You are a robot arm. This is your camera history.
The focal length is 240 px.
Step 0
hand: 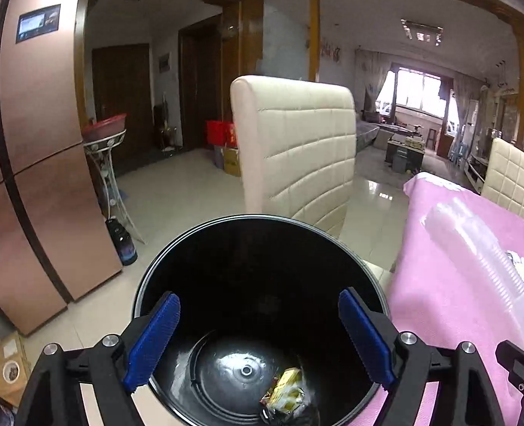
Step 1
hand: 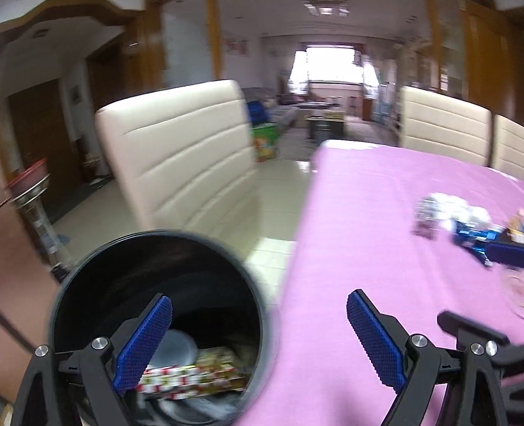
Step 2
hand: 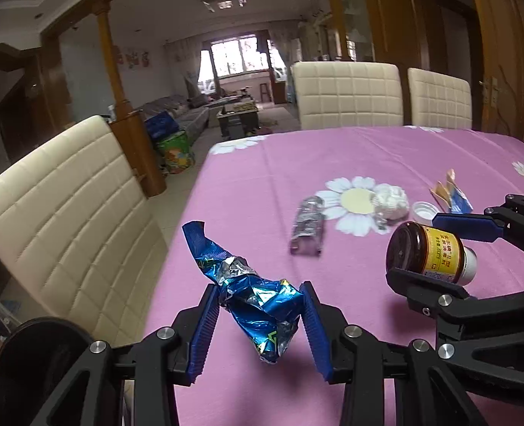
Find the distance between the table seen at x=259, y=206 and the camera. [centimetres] 33 centimetres
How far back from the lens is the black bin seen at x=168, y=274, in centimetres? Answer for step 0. 20 centimetres
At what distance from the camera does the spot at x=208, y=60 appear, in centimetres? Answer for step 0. 280 centimetres
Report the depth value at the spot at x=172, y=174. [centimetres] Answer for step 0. 267 centimetres
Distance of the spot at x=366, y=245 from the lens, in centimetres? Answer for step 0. 153 centimetres
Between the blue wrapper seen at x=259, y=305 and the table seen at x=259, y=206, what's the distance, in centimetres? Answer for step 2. 23 centimetres
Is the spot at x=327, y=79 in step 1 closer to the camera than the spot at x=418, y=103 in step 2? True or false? false
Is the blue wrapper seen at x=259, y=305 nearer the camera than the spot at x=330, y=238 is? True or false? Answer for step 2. true
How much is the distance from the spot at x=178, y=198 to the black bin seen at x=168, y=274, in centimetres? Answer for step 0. 205 centimetres
